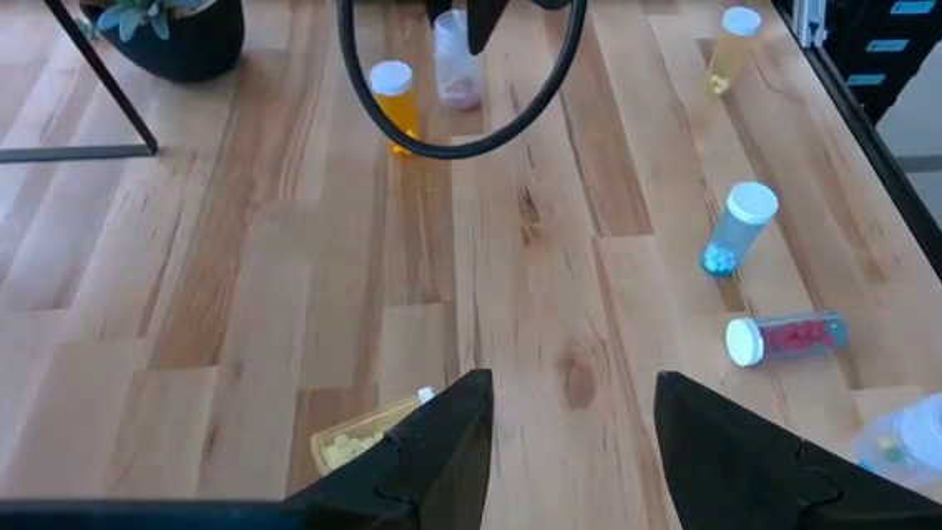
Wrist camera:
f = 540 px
Shift needed to aim at the white ribbed cap @ (389, 73), excluding any forward motion (metres)? Use signs: + is left and down.
[+0.105, -0.077]
Quick one: fingertip distance to the yellowish bottle @ (725, 75) (metres)?
0.422
From the camera, how far is the white ribbed cap @ (389, 73) (metres)?
0.344
